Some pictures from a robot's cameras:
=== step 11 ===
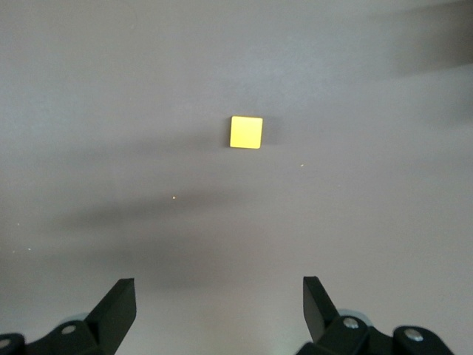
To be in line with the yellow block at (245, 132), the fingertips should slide 26 millimetres to the right.
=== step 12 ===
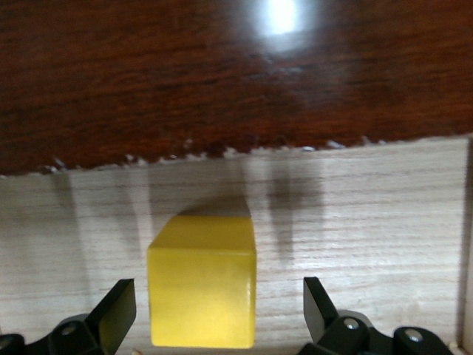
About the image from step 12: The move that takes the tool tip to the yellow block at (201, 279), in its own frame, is 6 millimetres to the left, 19 millimetres up and 36 millimetres back.
